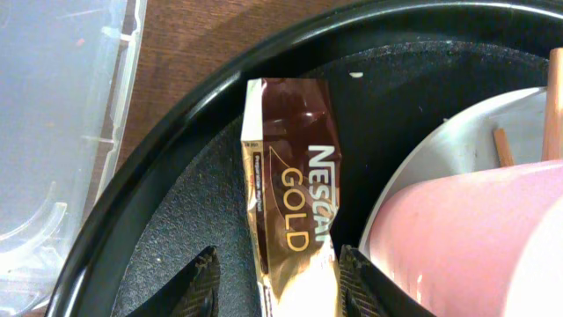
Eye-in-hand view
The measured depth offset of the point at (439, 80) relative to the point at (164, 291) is 7.7 cm.
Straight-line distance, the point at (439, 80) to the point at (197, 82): 11.8 cm.
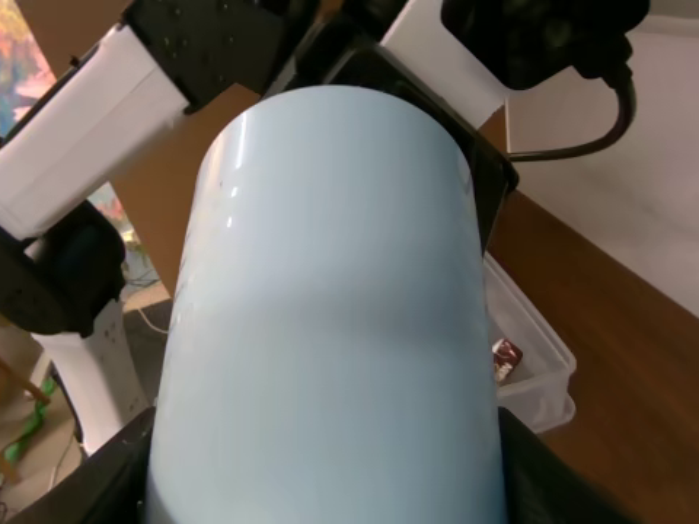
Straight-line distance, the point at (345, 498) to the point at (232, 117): 87.4 cm.
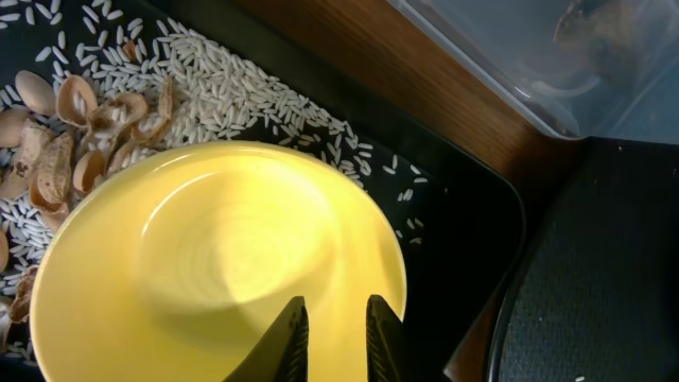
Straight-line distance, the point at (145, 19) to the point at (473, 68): 14.1 cm.
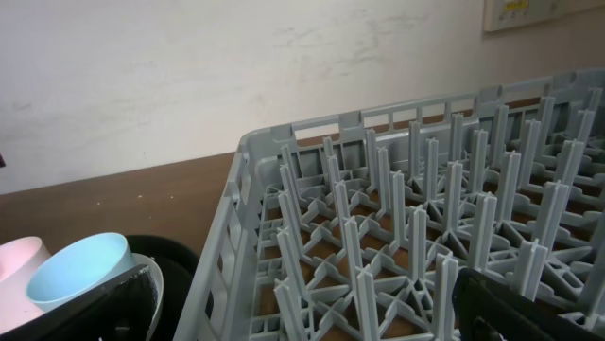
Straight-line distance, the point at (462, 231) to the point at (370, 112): 19.0 cm.
